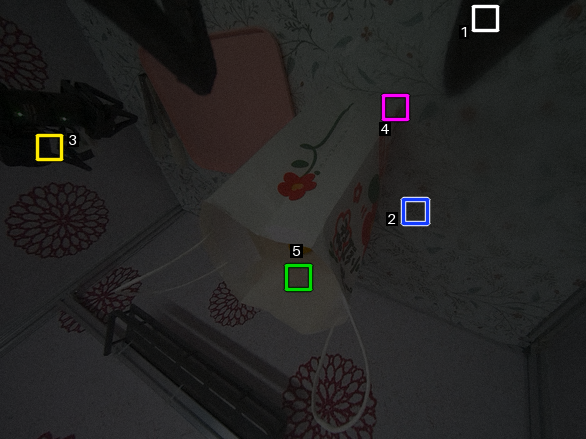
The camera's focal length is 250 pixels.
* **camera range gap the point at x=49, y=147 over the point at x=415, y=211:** 137 millimeters
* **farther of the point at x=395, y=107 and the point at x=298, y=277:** the point at x=298, y=277
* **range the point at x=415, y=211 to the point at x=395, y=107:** 181 millimeters
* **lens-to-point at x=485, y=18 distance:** 63 millimeters
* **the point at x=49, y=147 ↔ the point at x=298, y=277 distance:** 551 millimeters
